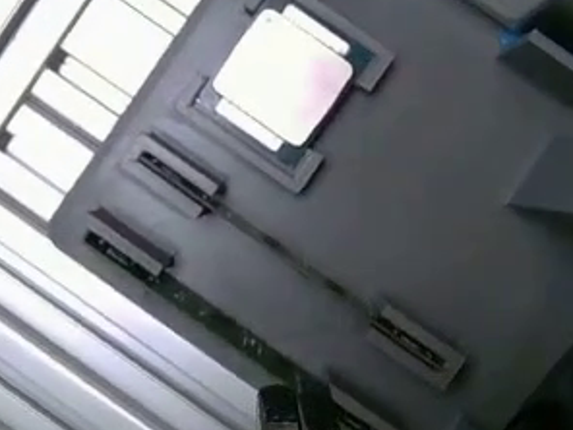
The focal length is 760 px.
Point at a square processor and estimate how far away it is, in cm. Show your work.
Position in the image: (285, 76)
Edges: (240, 39), (333, 105)
Span in the image = sqrt((333 - 240)**2 + (105 - 39)**2) = 114 px
Real span ~ 4.3 cm
Distance from the camera = focal length * real span / span in the image = 760 * 4.3 / 114 = 28.7 cm
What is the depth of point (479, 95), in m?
0.29
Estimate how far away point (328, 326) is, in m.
0.30
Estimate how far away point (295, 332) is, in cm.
29.9
